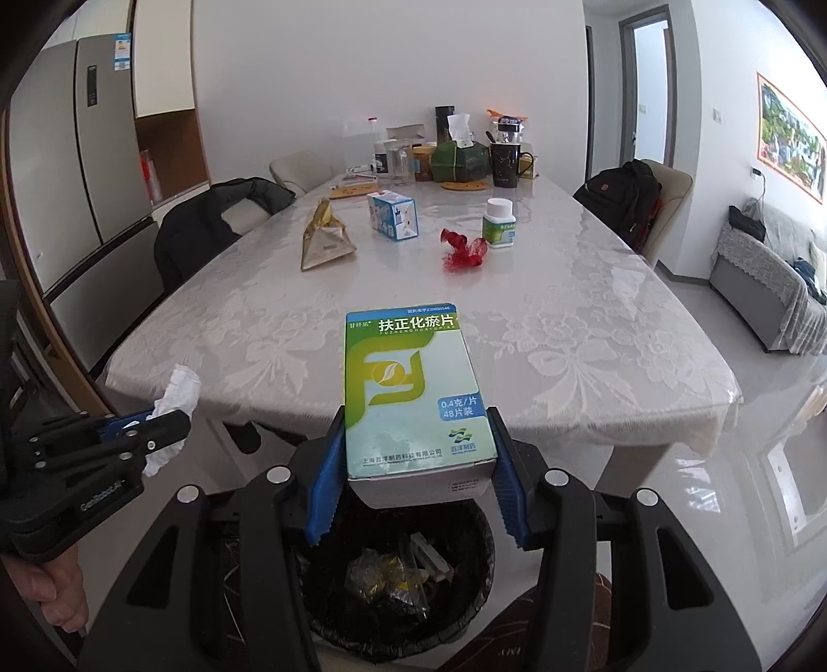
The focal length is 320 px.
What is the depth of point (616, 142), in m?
2.264
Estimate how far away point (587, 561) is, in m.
0.044
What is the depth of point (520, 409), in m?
0.221
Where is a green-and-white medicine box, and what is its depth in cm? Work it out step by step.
Pixel: (417, 430)
Endpoints: (345, 412), (481, 399)
Size in pixels = √((481 − 345)² + (412 − 399)²) = 137 px
True size ≈ 4.6 cm
Depth = focal length × true size / size in pixels = 320 × 4.6 / 137 = 10.7 cm
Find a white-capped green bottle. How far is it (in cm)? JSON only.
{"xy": [498, 220], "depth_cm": 42.0}
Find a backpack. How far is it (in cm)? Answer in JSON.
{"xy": [621, 197], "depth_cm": 82.7}
